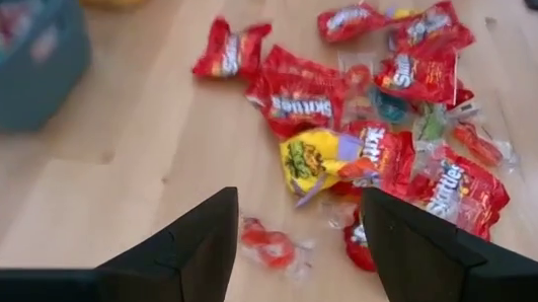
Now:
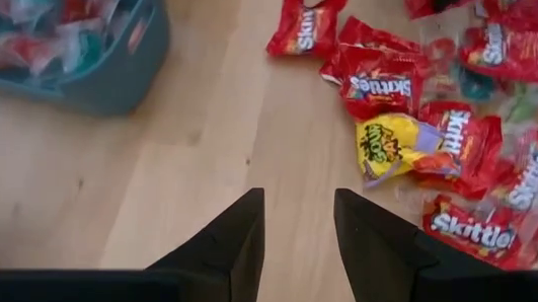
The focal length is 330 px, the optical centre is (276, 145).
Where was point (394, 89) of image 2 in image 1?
[315, 109]
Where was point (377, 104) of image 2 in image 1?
[299, 123]
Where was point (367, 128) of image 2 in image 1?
[289, 146]
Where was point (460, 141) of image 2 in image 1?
[377, 155]
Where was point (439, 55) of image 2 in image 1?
[356, 80]
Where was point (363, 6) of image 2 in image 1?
[287, 37]
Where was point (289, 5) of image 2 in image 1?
[215, 31]
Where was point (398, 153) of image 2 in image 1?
[321, 165]
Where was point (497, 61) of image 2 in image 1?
[407, 84]
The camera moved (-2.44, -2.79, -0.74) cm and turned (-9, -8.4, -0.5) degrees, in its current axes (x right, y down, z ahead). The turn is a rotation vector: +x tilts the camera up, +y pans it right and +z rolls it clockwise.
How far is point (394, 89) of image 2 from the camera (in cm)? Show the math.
In image 1: (315, 109)
Lens distortion: small
Corrected for the turn = (315, 109) rotated by (9, 8.4, 0.5) degrees = (368, 54)
Parallax in y = 54 - 89 = -35 px
Pixels from centre = 54 - 145 = -91 px
Depth = (focal length * move down - pixels from centre * move ahead) / parallax = (330 * (-2.79) - (-91) * (-0.74)) / (-35) = (-920.7 - 67.34) / (-35) = -988.04 / (-35) = 28.2 cm
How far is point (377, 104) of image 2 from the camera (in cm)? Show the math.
In image 1: (299, 123)
Lens distortion: small
Corrected for the turn = (299, 123) rotated by (9, 8.4, 0.5) degrees = (350, 69)
Parallax in y = 69 - 104 = -35 px
Pixels from centre = 69 - 145 = -76 px
Depth = (focal length * move down - pixels from centre * move ahead) / parallax = (330 * (-2.79) - (-76) * (-0.74)) / (-35) = (-920.7 - 56.24) / (-35) = -976.94 / (-35) = 27.9 cm
